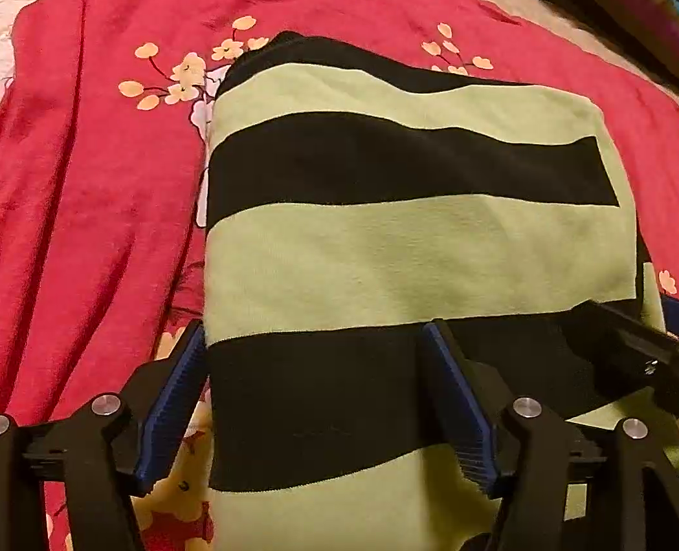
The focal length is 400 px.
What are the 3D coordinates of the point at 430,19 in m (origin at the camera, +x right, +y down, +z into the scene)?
(0.088, -0.231, 0.304)

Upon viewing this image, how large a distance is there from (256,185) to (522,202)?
0.094m

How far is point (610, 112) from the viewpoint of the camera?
332 mm

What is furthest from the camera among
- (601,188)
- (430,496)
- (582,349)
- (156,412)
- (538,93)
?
(538,93)

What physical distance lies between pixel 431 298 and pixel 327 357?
3.7 centimetres

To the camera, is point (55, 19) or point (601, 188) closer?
point (601, 188)

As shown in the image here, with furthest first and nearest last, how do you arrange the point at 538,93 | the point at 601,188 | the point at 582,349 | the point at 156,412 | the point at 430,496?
the point at 538,93, the point at 601,188, the point at 582,349, the point at 430,496, the point at 156,412

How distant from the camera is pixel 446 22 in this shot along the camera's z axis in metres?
0.310

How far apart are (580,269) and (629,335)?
3.2 cm

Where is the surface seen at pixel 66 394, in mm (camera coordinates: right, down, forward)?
(-103, 50, 123)

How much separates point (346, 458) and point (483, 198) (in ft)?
0.303

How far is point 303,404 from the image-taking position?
3.95 inches

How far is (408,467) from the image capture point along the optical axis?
0.100 meters

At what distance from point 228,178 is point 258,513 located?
0.347ft

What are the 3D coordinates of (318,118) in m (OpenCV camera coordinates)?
(-0.007, -0.058, 0.138)

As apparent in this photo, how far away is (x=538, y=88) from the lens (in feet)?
0.562

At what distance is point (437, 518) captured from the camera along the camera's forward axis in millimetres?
94

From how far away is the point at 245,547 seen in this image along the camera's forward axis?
85mm

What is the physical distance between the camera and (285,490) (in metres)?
0.091

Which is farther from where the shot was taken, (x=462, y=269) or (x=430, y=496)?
(x=462, y=269)

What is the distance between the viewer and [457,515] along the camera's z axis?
9.4 centimetres

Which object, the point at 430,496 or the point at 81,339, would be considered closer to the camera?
the point at 430,496

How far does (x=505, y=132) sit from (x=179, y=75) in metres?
0.189
